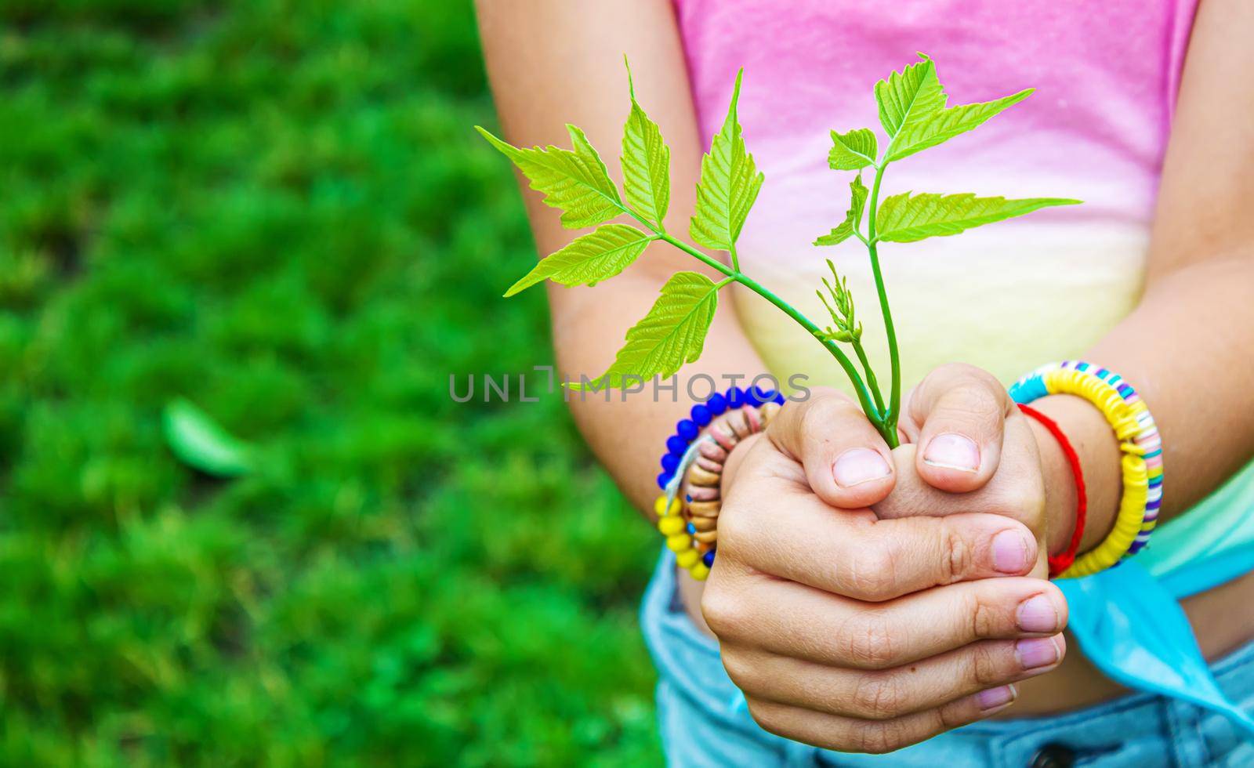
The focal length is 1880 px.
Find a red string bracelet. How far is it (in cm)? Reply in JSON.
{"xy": [1081, 494], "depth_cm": 46.6}
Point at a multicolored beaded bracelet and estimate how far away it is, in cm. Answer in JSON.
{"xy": [1130, 446], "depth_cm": 47.5}
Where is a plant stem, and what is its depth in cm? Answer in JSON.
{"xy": [887, 316], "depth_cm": 40.2}
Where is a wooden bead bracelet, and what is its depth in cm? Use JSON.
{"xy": [706, 472], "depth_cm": 49.2}
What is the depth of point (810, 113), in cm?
55.5
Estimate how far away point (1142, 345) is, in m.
0.493
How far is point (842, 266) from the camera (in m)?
0.552
